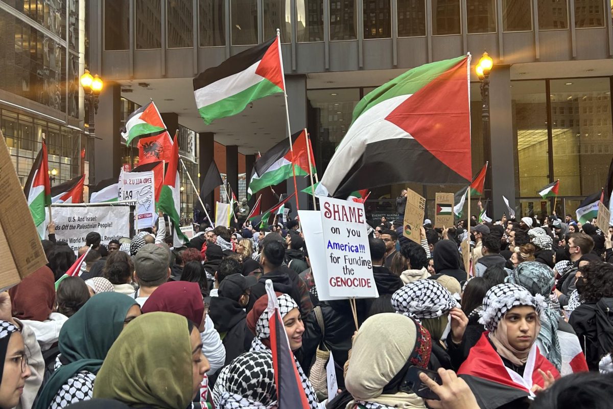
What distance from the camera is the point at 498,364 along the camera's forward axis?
318cm

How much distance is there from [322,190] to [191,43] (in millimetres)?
18723

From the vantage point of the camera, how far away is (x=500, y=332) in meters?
3.39

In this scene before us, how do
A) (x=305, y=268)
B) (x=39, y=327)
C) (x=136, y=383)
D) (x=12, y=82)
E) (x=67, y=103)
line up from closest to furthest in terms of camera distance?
1. (x=136, y=383)
2. (x=39, y=327)
3. (x=305, y=268)
4. (x=12, y=82)
5. (x=67, y=103)

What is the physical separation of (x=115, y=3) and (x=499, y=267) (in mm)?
25209

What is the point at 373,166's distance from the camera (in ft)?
19.0

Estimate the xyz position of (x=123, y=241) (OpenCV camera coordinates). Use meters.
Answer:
(-3.24, 0.66, 10.03)

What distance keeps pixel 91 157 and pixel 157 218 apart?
3485 cm

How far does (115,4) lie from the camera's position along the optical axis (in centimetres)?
2584

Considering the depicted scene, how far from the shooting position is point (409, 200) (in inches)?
344

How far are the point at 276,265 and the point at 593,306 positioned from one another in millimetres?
3090

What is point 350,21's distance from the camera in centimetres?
2459

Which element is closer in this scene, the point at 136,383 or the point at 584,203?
the point at 136,383

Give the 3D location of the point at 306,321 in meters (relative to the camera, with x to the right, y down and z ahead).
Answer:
(0.00, 0.96, 4.64)

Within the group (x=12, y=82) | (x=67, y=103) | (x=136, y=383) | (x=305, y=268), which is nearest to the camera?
(x=136, y=383)

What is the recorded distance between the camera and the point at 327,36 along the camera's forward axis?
24.2m

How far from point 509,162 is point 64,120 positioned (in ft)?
127

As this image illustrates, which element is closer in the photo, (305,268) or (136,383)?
(136,383)

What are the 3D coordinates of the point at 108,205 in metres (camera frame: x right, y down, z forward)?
(-3.88, 0.02, 11.02)

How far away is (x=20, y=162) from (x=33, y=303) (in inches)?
1585

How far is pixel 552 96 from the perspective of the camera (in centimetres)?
2836

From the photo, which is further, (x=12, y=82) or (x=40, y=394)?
(x=12, y=82)

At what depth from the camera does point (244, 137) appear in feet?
128
